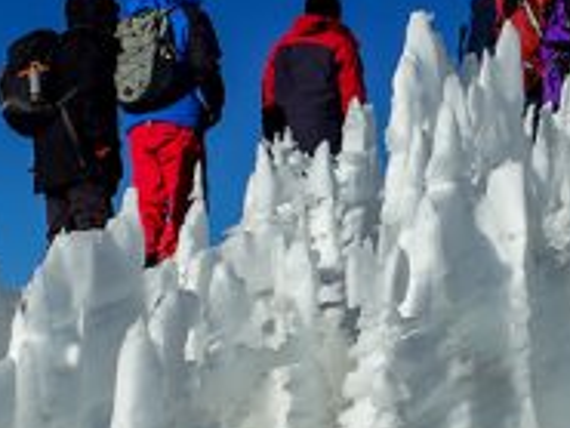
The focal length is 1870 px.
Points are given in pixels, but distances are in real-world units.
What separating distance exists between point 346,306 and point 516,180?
0.63 meters

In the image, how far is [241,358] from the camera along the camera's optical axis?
5.08 metres

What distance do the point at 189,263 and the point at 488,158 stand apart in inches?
43.3

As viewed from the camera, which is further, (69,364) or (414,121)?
(414,121)

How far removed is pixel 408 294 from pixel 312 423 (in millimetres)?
462

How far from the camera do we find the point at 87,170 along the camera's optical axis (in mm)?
12483

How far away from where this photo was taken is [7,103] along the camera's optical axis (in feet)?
41.2

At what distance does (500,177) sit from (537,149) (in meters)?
0.99

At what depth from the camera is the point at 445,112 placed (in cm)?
546

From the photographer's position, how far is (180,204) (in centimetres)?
1257

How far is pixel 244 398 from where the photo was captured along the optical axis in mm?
5099

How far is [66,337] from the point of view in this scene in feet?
14.7

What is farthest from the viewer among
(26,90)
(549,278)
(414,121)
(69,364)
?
(26,90)

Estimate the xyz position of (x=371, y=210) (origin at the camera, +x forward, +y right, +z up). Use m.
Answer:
(7.42, 0.34, 0.01)

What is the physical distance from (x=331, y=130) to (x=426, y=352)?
7761 mm

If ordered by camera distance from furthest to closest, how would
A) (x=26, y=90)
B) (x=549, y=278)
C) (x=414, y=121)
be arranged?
(x=26, y=90), (x=414, y=121), (x=549, y=278)

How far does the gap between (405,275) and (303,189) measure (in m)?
2.39

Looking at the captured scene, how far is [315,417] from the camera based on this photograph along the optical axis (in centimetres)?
513

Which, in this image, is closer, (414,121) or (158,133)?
(414,121)

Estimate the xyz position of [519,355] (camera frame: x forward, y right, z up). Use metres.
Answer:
(5.15, 0.65, -0.39)

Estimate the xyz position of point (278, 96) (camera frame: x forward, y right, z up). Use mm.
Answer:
(12856, -42, 805)

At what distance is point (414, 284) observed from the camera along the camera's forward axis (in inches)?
196

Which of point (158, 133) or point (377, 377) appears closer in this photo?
point (377, 377)
